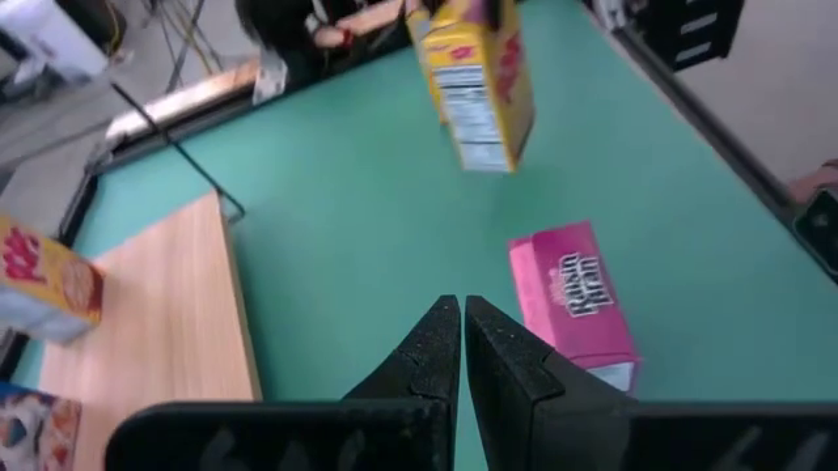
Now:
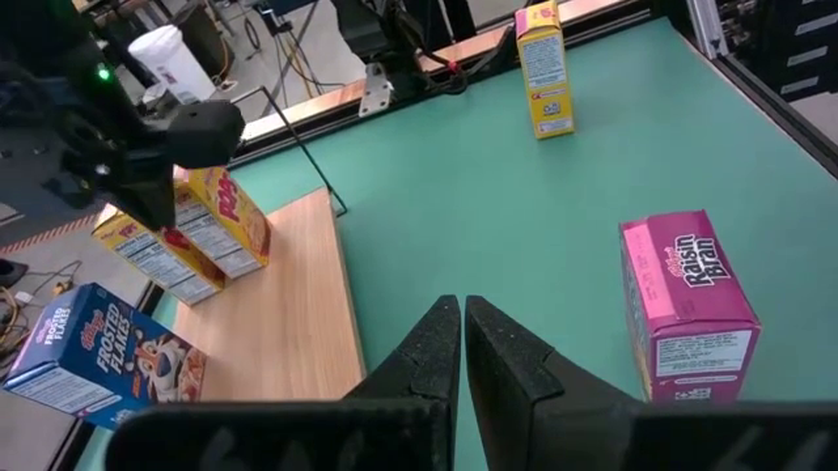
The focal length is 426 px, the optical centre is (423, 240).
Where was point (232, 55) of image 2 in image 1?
[123, 21]
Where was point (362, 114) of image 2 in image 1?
[255, 100]
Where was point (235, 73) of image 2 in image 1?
[129, 42]
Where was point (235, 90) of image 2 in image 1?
[131, 64]
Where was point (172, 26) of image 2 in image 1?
out of view
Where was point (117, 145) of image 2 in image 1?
moved
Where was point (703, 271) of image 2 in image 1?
[586, 297]
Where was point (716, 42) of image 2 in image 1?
[614, 12]
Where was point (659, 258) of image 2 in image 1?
[543, 283]
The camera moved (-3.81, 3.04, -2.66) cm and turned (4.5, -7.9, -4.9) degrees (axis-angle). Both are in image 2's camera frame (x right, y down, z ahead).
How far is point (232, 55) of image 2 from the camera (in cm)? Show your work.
Same point in image 1: (123, 21)
Lens distortion: small
Without the rotation = (123, 21) rotated by (-4.5, 7.9, 4.9) degrees = (228, 57)
Disparity in x = 228 − 232 = -4 px, too small to triangulate
Depth ≈ 433.3 cm
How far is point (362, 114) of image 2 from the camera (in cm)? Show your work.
Same point in image 1: (255, 100)
Lens distortion: small
Without the rotation = (255, 100) rotated by (-4.5, 7.9, 4.9) degrees = (333, 131)
Disparity in x = 333 − 362 = -29 px
Pixels from centre = 333 − 423 = -90 px
Depth = (focal length × move right − pixels from centre × move ahead) ÷ disparity = (426 × (-3.81) − (-90) × (-2.66)) ÷ (-29) = (-1623.06 − 239.4) ÷ (-29) = -1862.46 ÷ (-29) = 64.2 cm
